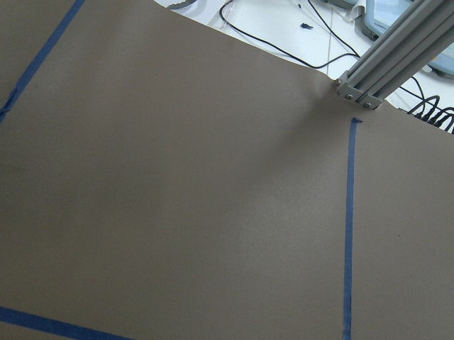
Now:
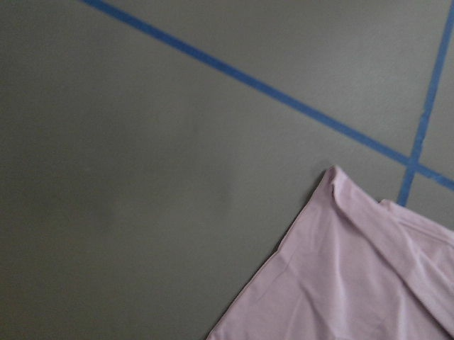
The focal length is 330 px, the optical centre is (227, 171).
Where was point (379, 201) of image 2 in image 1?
out of view
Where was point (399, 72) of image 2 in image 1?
[312, 297]
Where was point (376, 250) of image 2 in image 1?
out of view
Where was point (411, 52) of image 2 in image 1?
[319, 271]
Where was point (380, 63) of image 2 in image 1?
[294, 293]
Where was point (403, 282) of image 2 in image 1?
out of view
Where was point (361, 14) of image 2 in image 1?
[267, 245]
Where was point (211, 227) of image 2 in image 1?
out of view
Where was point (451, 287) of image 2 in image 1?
out of view
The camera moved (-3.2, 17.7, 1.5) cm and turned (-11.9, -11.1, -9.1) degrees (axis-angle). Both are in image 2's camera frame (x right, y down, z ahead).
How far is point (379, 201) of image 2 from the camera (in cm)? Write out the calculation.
Match in image 1: out of view, so can't triangulate
Depth: about 29.8 cm
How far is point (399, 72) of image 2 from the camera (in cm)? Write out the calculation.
Match in image 1: (312, 297)
Lens distortion: small
Without the rotation = (312, 297) rotated by (11.9, 11.1, 9.1) degrees = (361, 245)
Disparity in y = 245 - 72 = 173 px
Pixels from centre = 245 - 171 = 74 px
Depth = (focal length * move down - pixels from centre * move ahead) / disparity = (330 * 17.7 - 74 * 1.5) / 173 = (5841 - 111) / 173 = 5730 / 173 = 33.1 cm
